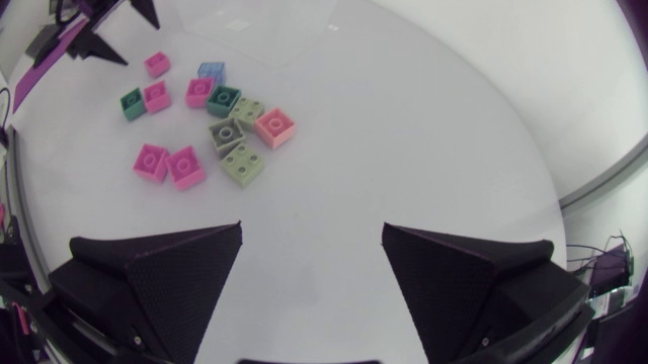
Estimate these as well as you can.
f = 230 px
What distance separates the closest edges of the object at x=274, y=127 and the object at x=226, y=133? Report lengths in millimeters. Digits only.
14
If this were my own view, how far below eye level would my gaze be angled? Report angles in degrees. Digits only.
63
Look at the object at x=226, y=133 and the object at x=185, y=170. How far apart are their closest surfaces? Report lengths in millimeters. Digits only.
19
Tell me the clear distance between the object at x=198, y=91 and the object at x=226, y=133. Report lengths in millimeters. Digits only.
39
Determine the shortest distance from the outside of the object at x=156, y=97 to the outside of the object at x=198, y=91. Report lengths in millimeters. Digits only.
22
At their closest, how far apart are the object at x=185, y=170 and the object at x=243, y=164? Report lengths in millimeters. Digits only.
18
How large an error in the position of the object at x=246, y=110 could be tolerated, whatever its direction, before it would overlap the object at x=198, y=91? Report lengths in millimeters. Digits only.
35
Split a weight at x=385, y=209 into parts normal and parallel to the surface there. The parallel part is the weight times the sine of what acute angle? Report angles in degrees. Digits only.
0
